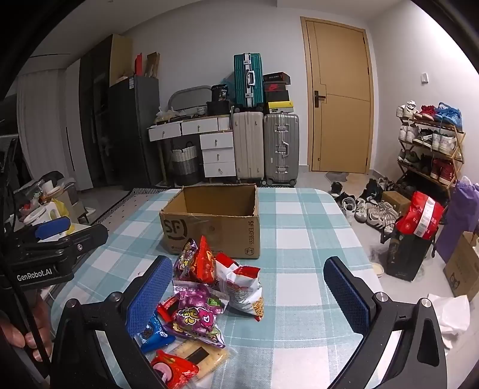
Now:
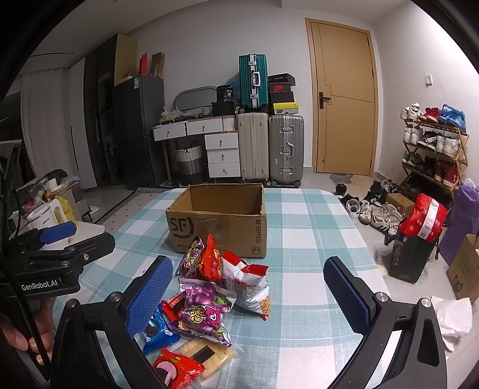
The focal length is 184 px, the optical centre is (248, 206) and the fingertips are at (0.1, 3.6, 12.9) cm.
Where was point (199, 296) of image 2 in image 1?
[192, 298]
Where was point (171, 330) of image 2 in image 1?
[166, 332]
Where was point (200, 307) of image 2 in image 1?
[193, 309]
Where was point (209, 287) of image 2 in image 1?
[202, 289]
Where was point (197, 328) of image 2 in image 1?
[191, 330]
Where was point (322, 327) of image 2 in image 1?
[315, 328]
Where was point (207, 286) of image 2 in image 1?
[201, 288]
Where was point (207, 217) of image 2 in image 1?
[200, 218]
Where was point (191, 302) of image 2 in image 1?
[185, 304]
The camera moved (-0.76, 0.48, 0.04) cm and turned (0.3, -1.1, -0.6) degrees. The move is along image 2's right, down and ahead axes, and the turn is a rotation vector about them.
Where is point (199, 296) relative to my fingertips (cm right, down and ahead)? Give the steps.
In image 1: (192, 298)
Lens distortion: too large to triangulate
Estimated depth ≈ 24.6 cm
Right of the camera ≈ -7.4 cm
Down from the camera ≈ 13.5 cm
From the fingertips = (right, down, depth) - fingertips = (-7.4, 13.5, 24.6) - (0.1, 3.6, 12.9) = (-7.5, 9.9, 11.7) cm
Between the fingers? no
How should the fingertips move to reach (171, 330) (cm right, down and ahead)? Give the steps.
In image 1: (166, 332)
Lens distortion: too large to triangulate
Estimated depth ≈ 22.1 cm
Right of the camera ≈ -12.0 cm
Down from the camera ≈ 19.5 cm
From the fingertips = (right, down, depth) - fingertips = (-12.0, 19.5, 22.1) - (0.1, 3.6, 12.9) = (-12.1, 15.9, 9.2) cm
Between the fingers? no
